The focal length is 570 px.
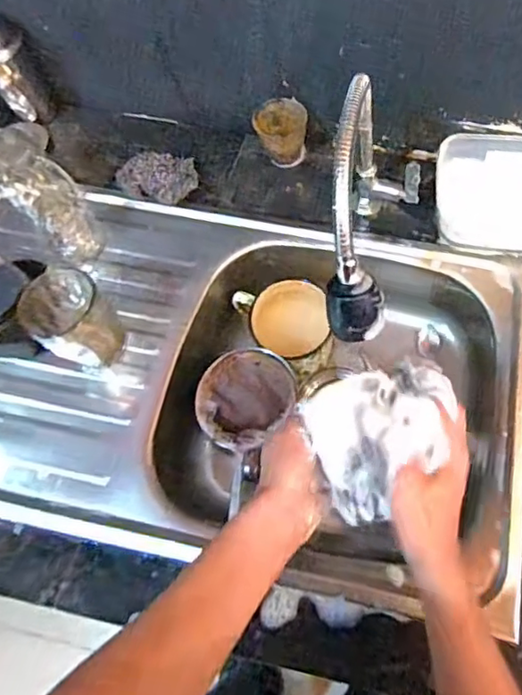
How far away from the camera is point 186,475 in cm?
76.2

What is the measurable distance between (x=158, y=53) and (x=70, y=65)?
0.142 meters

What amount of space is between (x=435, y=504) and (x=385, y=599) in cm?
16.6

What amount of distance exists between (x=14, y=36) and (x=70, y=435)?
0.518 metres

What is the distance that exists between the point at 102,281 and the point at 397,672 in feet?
1.737

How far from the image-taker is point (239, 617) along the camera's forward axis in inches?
19.17

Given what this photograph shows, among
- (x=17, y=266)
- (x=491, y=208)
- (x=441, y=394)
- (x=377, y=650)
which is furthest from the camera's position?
(x=17, y=266)

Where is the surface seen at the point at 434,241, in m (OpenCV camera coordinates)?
(0.227, -0.138, 0.716)

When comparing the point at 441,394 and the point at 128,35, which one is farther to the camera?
the point at 128,35

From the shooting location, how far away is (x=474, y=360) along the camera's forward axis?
0.719 metres

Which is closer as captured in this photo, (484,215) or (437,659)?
(437,659)

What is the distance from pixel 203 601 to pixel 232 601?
2.2cm

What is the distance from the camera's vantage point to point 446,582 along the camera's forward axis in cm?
45.7

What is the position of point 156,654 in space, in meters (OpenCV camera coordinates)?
(-0.062, 0.194, 0.461)

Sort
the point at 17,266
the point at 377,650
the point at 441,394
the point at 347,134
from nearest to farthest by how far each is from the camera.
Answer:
1. the point at 347,134
2. the point at 441,394
3. the point at 377,650
4. the point at 17,266

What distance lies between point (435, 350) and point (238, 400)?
0.273 meters

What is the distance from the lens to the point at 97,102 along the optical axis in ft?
2.787

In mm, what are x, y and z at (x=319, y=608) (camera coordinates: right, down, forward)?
(62, 232, 606)

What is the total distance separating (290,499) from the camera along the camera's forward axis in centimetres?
52.0

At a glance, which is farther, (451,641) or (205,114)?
(205,114)

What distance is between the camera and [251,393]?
72.1cm

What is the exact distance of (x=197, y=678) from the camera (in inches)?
18.22

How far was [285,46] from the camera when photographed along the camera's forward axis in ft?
2.253
